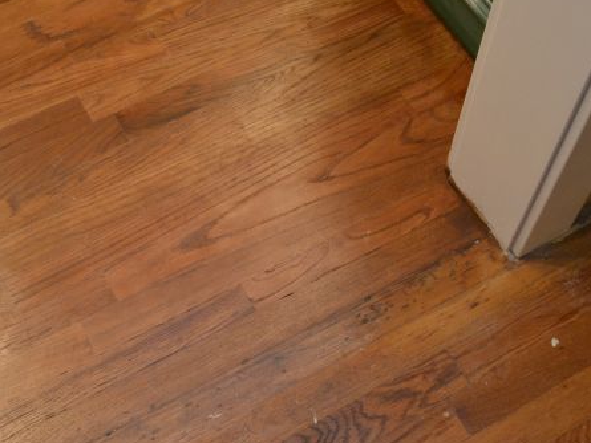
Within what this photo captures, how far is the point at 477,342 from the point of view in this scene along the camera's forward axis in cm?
119

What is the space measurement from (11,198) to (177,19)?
471 mm

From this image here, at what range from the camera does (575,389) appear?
45.2 inches

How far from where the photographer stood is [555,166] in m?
1.05

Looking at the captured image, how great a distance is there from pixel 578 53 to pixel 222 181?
2.12ft

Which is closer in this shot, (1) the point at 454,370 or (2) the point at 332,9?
(1) the point at 454,370

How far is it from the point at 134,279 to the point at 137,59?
1.49ft

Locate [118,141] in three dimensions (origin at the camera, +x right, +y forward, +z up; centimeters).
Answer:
(-31, 139, 14)

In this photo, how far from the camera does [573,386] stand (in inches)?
45.3

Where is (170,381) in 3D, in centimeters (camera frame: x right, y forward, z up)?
(-19, 117, -24)

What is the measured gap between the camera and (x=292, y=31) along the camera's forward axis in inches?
58.8

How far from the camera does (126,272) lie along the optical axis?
126 cm

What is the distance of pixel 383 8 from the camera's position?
4.97ft

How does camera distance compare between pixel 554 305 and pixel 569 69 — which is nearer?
pixel 569 69

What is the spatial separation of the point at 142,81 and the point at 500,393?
0.83 meters

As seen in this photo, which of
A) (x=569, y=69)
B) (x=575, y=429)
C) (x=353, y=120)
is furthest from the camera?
(x=353, y=120)

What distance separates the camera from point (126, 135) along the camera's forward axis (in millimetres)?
1390

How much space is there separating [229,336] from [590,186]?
0.58 m

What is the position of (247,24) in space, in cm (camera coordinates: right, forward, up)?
(-9, 150, 38)

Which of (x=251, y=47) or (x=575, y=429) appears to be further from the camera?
(x=251, y=47)

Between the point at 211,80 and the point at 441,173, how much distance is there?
1.49ft

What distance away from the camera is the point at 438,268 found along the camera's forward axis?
4.10 feet

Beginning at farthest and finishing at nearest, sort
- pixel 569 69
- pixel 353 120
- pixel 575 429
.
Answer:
pixel 353 120
pixel 575 429
pixel 569 69
